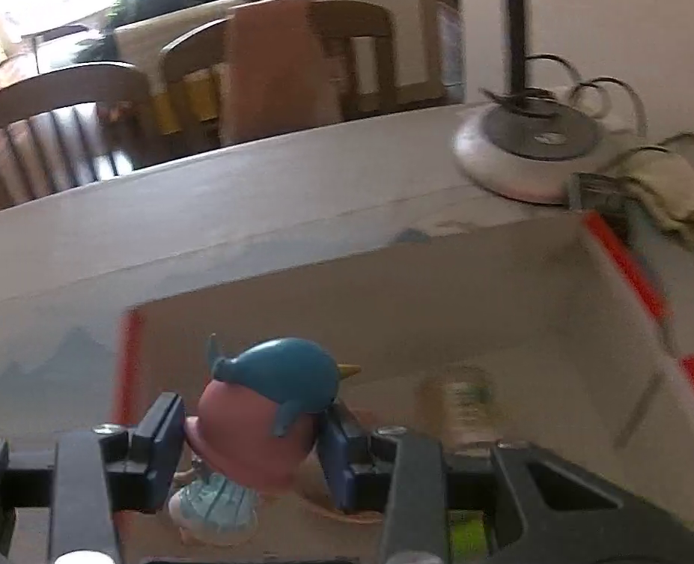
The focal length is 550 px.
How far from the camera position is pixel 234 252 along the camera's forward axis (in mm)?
476

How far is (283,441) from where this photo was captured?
4.70 inches

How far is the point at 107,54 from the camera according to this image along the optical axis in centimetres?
196.2

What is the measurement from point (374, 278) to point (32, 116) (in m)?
0.92

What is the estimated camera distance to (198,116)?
0.99 metres

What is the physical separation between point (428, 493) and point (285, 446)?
1.96 inches

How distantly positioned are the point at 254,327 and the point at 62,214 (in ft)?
1.23

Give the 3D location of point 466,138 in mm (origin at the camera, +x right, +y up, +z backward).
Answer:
(123, 142, -538)

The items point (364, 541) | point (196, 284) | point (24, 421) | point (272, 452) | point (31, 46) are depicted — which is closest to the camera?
point (272, 452)

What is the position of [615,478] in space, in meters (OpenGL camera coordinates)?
(0.162, -0.113, -0.287)

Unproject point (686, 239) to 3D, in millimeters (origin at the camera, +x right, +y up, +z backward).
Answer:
(297, 35, -418)

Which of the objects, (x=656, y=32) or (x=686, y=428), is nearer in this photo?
(x=686, y=428)

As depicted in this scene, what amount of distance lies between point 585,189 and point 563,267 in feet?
0.45

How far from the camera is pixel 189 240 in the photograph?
49.5cm

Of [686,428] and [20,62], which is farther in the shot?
[20,62]

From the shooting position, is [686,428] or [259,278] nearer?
[686,428]

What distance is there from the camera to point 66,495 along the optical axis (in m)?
0.07

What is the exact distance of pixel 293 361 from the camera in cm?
12.1

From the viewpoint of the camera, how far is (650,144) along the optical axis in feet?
1.71

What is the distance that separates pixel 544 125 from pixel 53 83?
846 millimetres

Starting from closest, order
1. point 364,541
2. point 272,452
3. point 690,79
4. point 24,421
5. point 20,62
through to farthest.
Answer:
point 272,452
point 364,541
point 24,421
point 690,79
point 20,62

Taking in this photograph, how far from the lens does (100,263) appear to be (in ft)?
1.59

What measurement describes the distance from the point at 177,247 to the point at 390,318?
24.8 centimetres
